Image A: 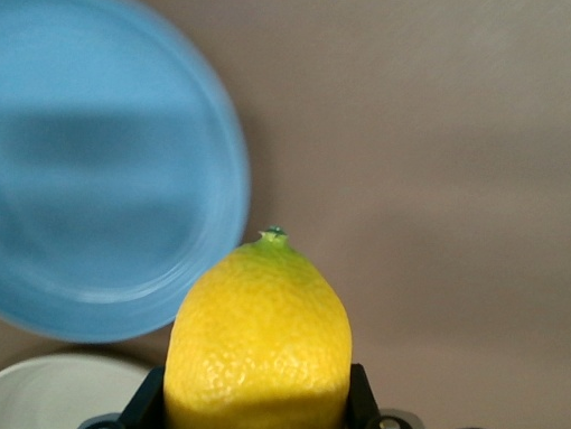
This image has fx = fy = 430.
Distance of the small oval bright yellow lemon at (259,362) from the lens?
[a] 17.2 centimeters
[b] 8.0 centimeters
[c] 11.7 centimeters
c
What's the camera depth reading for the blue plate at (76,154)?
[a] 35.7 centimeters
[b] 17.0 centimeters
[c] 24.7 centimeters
c
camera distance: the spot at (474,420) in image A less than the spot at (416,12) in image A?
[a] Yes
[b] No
b
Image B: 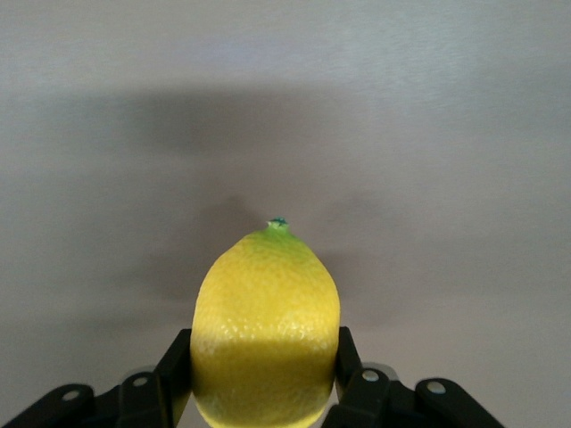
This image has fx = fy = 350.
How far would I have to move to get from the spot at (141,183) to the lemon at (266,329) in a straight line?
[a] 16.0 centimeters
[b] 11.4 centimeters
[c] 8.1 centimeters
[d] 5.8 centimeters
b
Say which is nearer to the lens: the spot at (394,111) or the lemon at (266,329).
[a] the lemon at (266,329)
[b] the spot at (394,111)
a
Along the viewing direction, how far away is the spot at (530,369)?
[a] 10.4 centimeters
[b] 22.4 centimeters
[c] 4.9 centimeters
b
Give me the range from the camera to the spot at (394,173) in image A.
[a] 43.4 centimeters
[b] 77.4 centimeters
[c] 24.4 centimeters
c
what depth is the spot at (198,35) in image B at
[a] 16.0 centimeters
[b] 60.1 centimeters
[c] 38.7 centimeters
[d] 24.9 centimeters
a
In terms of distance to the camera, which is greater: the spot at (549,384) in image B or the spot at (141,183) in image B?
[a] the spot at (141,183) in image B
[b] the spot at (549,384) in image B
b
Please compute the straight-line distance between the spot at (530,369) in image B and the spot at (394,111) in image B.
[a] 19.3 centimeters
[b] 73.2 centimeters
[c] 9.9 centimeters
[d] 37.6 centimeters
a
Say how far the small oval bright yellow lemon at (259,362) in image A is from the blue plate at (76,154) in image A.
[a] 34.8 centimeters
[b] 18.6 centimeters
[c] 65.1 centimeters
b
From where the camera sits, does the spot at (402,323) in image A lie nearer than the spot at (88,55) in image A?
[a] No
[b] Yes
a
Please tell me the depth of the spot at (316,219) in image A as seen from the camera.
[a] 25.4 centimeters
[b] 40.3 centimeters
a
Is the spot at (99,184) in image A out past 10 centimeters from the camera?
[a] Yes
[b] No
a
